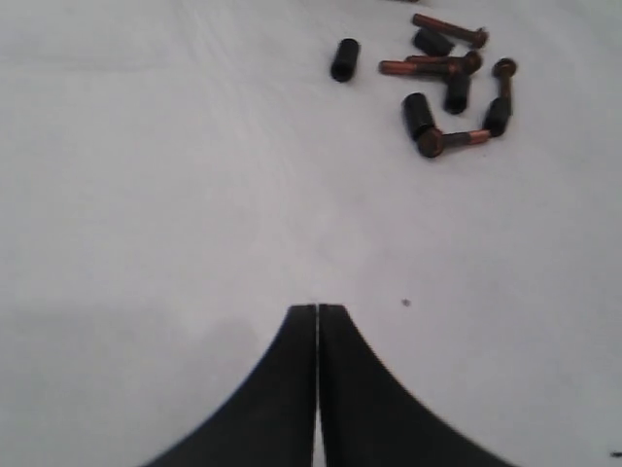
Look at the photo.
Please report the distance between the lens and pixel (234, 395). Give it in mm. 78 millimeters
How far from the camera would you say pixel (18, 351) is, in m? 0.187 meters
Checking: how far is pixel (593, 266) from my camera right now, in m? 0.350 meters
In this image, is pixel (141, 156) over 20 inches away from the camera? nope
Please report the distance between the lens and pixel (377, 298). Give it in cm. 26.5 centimeters
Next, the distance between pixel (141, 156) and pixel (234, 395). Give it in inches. 8.4 inches
